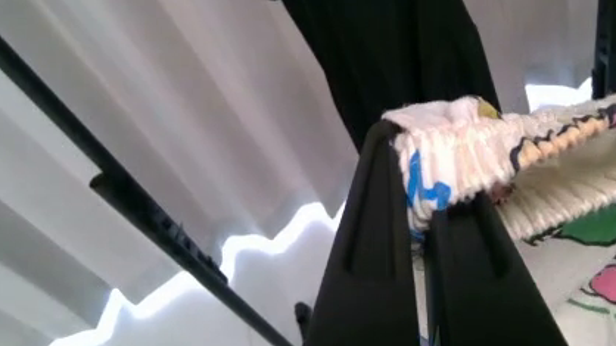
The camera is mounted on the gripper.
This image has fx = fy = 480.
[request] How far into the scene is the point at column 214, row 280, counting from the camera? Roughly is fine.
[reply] 73 cm
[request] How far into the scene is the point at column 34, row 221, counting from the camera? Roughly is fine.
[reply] 118 cm
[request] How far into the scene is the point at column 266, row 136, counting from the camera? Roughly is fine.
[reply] 117 cm
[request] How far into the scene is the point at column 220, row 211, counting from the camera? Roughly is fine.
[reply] 131 cm
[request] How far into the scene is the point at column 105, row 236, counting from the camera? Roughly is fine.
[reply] 124 cm
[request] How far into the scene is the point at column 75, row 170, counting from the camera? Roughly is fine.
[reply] 111 cm
